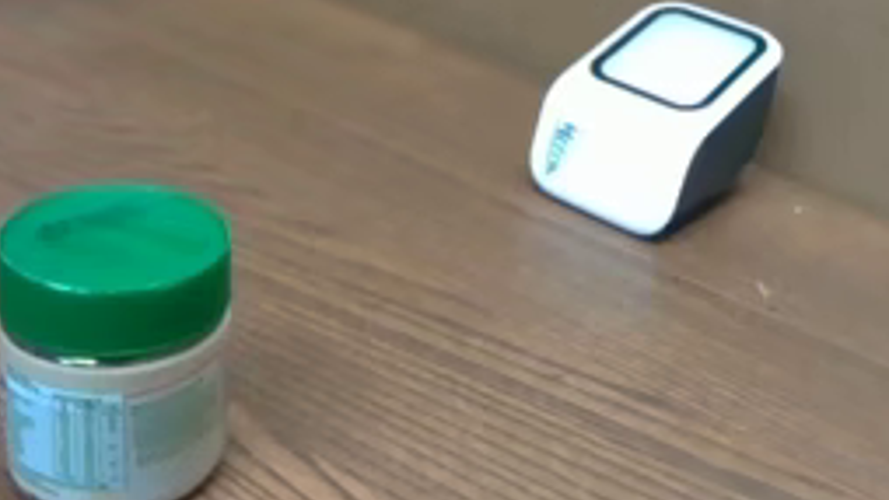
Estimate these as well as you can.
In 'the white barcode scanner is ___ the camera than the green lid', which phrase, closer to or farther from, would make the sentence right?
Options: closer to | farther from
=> farther from
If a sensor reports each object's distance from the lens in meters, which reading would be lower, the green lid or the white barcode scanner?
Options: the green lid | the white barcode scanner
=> the green lid
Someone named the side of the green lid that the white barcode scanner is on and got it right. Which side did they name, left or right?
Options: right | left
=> right
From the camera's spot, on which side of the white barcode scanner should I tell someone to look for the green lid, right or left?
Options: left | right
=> left
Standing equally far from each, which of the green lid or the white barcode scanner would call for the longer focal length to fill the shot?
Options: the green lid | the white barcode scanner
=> the green lid
